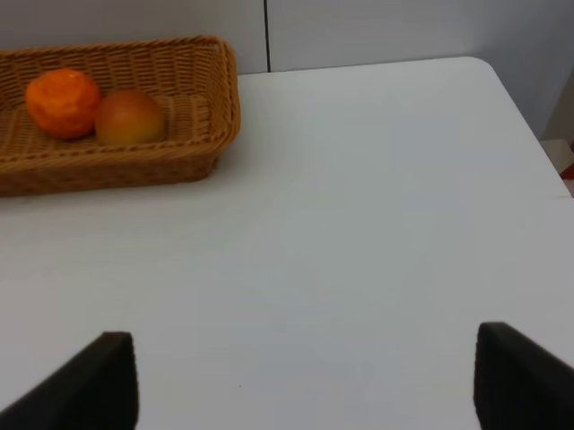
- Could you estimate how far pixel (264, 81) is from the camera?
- approximately 67.6 cm
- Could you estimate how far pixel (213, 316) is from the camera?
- approximately 44.2 cm
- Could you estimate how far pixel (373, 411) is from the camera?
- approximately 38.6 cm
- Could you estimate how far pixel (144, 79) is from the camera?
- approximately 62.8 cm
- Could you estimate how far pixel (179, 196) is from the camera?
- approximately 53.9 cm
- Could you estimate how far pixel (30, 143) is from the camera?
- approximately 58.5 cm
